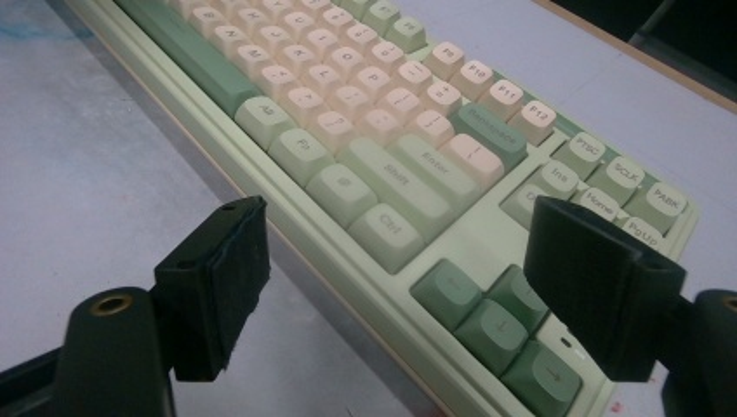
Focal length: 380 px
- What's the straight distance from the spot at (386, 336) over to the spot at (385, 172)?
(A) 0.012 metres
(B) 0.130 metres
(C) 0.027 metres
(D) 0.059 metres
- (D) 0.059 metres
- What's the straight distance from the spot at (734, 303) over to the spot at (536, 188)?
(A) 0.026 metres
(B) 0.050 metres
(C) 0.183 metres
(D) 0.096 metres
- (D) 0.096 metres
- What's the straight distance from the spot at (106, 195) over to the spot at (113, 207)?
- 0.007 metres
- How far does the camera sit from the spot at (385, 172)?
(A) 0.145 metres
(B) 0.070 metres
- (A) 0.145 metres
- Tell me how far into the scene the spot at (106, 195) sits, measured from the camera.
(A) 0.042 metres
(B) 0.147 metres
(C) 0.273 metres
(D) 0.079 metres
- (B) 0.147 metres
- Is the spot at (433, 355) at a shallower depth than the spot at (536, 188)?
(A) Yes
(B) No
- (A) Yes
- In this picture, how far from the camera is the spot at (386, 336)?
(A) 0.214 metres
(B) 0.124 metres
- (B) 0.124 metres
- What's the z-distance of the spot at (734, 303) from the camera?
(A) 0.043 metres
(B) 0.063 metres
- (B) 0.063 metres
